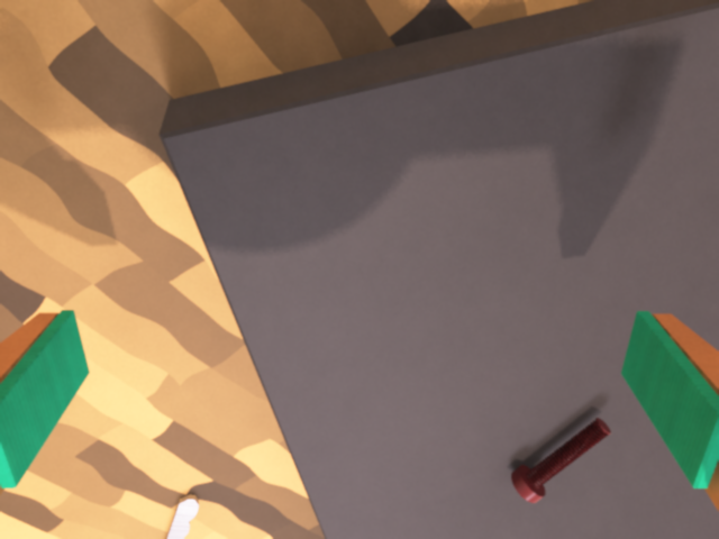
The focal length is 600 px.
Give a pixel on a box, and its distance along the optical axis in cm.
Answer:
(471, 264), 14.6 cm

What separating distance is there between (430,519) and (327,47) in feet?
0.519

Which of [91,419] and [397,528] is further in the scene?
[397,528]

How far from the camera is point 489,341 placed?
16.2 centimetres

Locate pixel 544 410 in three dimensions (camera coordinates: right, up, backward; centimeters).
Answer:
(5.6, -4.3, -18.3)

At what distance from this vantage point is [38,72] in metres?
0.126

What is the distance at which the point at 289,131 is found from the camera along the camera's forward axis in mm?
120

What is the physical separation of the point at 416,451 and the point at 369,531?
0.043 meters

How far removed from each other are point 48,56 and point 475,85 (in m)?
0.088

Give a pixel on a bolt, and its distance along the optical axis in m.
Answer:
(556, 462), 0.186 m

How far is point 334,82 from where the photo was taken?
122mm

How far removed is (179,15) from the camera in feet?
0.406

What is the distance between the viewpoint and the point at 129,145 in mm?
138

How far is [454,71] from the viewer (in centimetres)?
11.7

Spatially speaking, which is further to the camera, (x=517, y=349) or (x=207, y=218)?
(x=517, y=349)

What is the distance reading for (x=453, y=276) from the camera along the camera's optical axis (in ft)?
0.483

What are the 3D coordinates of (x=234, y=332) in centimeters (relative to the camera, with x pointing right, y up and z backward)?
(-3.6, -1.8, -17.4)

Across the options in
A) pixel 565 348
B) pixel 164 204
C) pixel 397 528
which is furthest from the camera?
pixel 397 528

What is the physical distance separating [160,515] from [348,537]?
7.0cm
